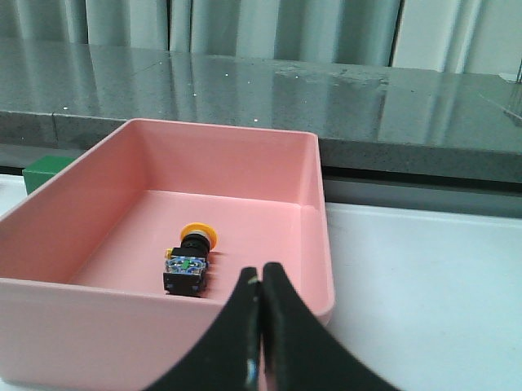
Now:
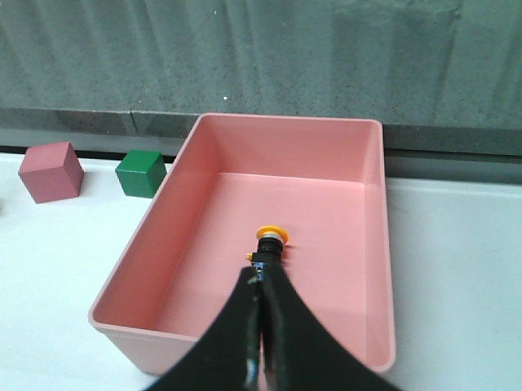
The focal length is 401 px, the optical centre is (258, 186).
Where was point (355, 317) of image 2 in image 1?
hidden
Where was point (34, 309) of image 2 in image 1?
out of view
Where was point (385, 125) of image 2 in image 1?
[321, 138]
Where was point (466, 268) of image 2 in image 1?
[407, 277]
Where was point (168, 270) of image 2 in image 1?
[65, 268]
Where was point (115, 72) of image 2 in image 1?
[44, 88]
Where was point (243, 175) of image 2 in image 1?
[172, 193]
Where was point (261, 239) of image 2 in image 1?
[185, 237]
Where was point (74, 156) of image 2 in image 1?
out of view
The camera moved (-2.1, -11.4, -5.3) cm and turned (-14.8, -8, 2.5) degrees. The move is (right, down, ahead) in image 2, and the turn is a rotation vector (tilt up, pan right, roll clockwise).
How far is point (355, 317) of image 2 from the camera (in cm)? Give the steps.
In image 1: hidden, so can't triangulate
Depth ≈ 41.5 cm
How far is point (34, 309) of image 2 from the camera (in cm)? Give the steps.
In image 1: out of view, so can't triangulate
Depth ≈ 44.5 cm
